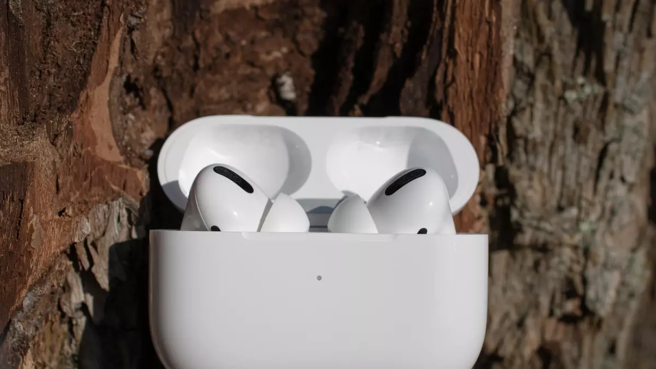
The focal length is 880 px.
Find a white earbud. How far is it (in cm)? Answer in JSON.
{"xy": [399, 206], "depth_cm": 16.0}
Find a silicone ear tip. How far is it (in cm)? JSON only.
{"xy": [286, 216], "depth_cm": 16.2}
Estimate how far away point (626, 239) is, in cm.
19.5
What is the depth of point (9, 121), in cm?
15.8
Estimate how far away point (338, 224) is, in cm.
16.3
